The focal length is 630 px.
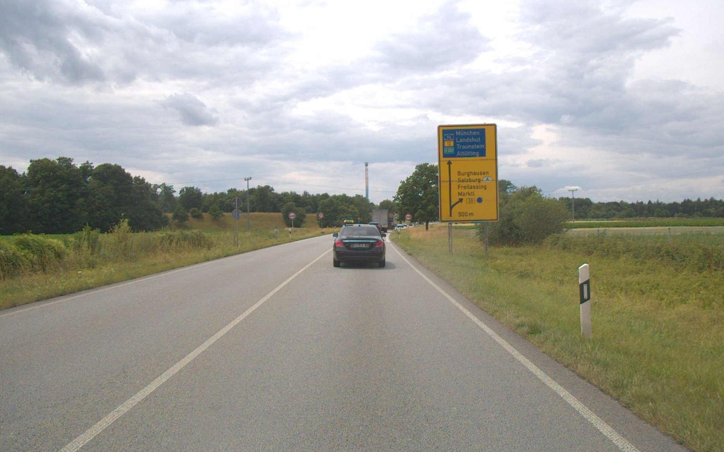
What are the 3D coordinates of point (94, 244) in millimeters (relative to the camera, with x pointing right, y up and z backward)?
(-11624, -774, -27785)

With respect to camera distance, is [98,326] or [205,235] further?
[205,235]

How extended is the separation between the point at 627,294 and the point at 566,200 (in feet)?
70.6

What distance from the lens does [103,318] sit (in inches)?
410

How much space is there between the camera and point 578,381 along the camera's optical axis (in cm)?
620

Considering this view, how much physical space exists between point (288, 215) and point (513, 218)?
108 ft

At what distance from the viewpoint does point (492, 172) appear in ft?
105

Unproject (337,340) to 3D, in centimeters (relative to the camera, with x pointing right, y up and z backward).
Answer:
(-33, -145, -843)

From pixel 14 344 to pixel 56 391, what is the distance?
8.96 feet

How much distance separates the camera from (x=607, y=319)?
10304mm

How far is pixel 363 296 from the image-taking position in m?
13.6

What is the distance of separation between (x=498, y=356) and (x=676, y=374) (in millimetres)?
1915

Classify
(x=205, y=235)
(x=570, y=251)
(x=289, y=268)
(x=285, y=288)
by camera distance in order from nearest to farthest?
(x=285, y=288)
(x=289, y=268)
(x=570, y=251)
(x=205, y=235)

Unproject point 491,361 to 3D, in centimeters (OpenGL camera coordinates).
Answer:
(147, -147, -720)

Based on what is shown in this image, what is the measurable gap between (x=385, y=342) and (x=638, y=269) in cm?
1461

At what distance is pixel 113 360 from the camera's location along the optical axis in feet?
23.6

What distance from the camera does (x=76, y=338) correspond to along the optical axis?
8.61 meters

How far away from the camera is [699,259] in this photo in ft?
62.4

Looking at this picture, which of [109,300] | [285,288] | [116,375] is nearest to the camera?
[116,375]

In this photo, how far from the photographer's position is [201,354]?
24.9 ft

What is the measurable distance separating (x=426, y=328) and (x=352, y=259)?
11.4 m

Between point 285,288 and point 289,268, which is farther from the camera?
point 289,268

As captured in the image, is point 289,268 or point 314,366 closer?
point 314,366
